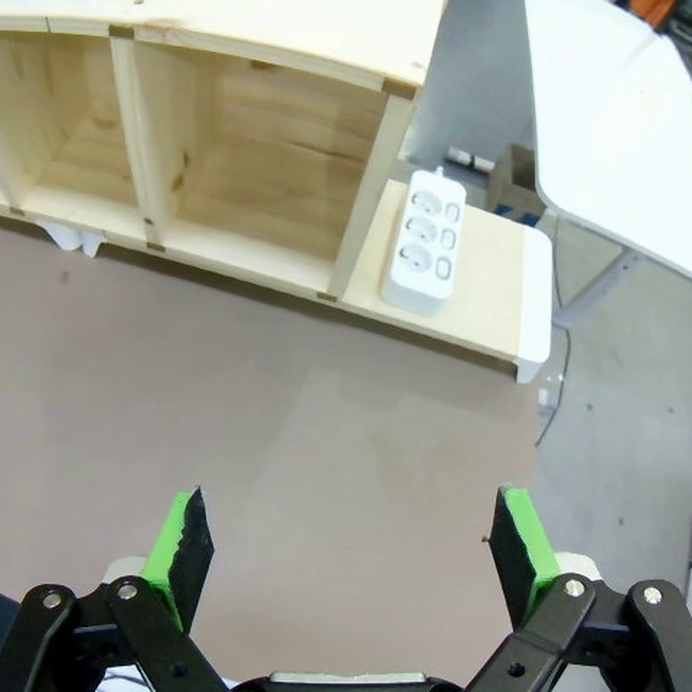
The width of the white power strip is 69 mm.
